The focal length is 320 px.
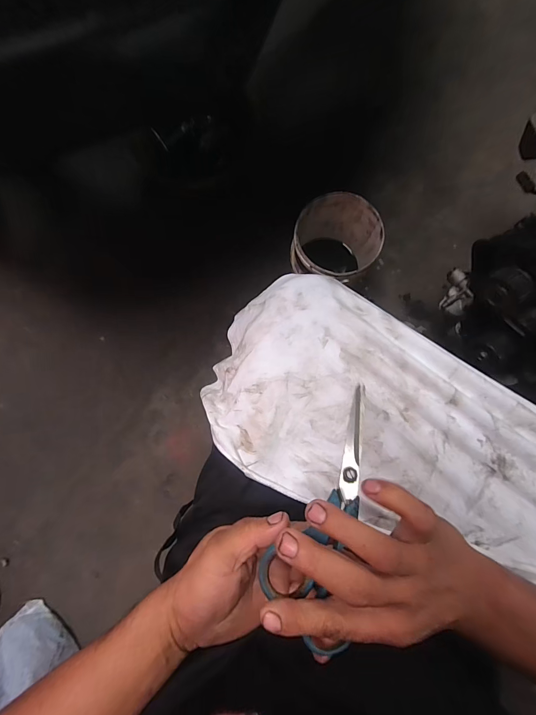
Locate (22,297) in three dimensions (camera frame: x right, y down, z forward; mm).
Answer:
(-627, -154, 816)

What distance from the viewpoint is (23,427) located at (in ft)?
2.574

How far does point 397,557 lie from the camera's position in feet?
0.614

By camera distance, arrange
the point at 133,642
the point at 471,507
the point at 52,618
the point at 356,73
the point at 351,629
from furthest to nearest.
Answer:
the point at 356,73
the point at 52,618
the point at 471,507
the point at 133,642
the point at 351,629

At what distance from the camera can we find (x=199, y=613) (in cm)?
23.8

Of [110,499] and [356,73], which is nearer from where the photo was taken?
[110,499]

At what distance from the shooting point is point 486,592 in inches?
8.89

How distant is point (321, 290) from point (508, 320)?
1.207ft

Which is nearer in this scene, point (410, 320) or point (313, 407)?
point (313, 407)

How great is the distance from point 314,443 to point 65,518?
2.278 ft

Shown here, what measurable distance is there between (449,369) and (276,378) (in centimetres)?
21.7

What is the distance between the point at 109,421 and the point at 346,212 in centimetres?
73.1

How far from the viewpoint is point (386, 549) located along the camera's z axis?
0.187 m

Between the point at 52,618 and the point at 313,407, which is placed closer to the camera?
the point at 313,407

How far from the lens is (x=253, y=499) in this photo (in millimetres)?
386

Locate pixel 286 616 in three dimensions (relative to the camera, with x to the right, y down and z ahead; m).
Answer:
(0.012, 0.160, 0.197)

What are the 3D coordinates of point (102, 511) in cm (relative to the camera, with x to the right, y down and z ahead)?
(-39.0, 36.3, 75.3)

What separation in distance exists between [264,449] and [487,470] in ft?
0.867

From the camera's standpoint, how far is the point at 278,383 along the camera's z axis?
1.303ft

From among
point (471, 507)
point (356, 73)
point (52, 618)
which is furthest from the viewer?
point (356, 73)

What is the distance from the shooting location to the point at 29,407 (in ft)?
2.610

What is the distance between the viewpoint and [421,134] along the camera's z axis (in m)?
0.901

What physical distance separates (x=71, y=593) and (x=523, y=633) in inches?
34.23
